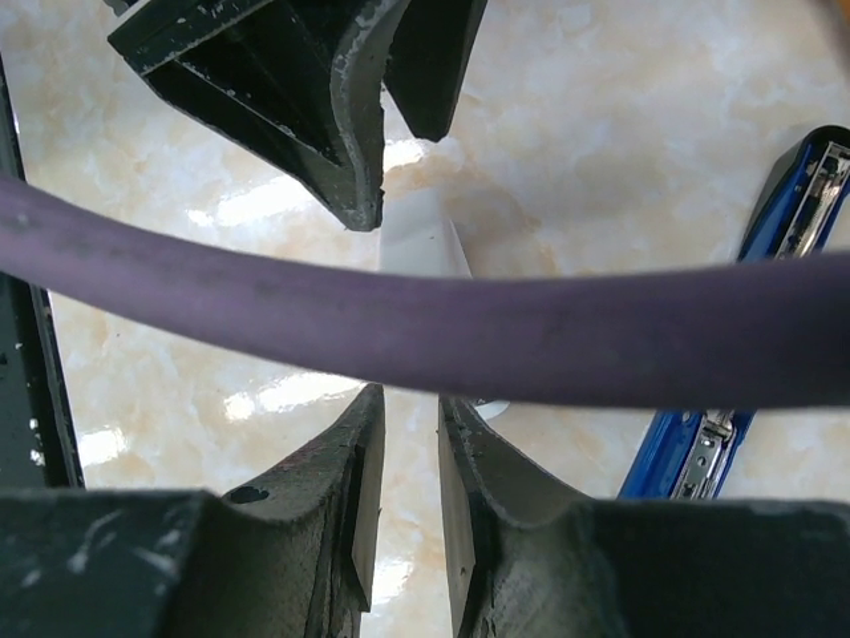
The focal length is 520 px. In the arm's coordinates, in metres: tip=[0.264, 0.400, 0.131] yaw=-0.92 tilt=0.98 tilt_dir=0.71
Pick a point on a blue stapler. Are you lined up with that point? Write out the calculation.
Blue stapler: at (688, 448)
Spot straight below the gripper: (434, 387)
Offset right in the image ≈ 0.112 m
Offset up in the image ≈ -0.025 m
Image right, in the arm's axes = (cos(yaw), sin(yaw)) = (cos(-0.92), sin(-0.92)) = (0.606, -0.796)
Image up, in the arm's axes = (-sin(yaw), cos(yaw)) = (0.796, 0.606)
Move = offset right * image right + offset up * image up = 0.112 * (0.606, -0.796) + (-0.025) * (0.796, 0.606) = (0.048, -0.104) m
New position = tip + move = (0.264, 0.400) + (0.048, -0.104) = (0.312, 0.296) m
Distance to move = sqrt(0.048^2 + (-0.104)^2) = 0.115 m
Lined up (within 0.02 m)? 0.115 >= 0.02, so no
